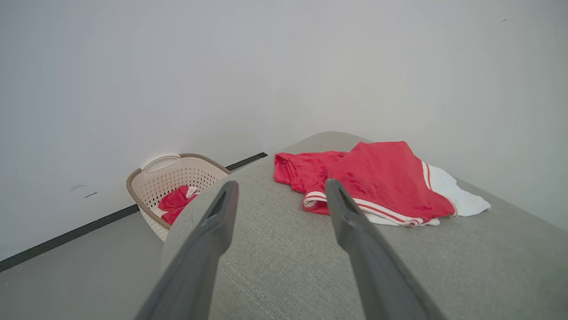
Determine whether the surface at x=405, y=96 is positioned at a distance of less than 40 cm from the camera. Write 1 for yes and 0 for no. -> 0
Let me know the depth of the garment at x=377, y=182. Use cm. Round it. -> about 31 cm
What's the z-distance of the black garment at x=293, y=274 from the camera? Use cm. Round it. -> not in this picture
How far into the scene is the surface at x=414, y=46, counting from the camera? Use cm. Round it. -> about 57 cm
